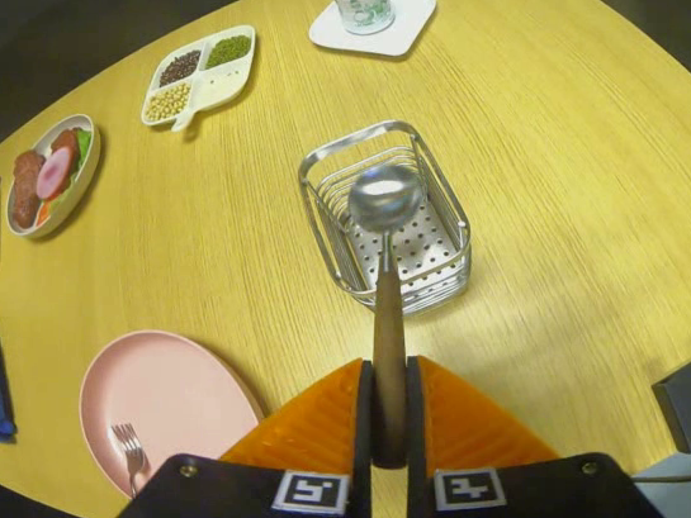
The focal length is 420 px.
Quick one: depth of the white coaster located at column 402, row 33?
About 37.9cm from the camera.
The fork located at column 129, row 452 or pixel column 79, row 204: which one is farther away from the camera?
Pixel column 79, row 204 is farther.
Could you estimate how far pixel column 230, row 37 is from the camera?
I'd estimate 46.5cm.
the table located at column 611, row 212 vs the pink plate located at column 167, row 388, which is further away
The pink plate, by depth.
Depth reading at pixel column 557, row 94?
30.6cm or so.
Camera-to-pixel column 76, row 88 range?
Around 59.7cm.
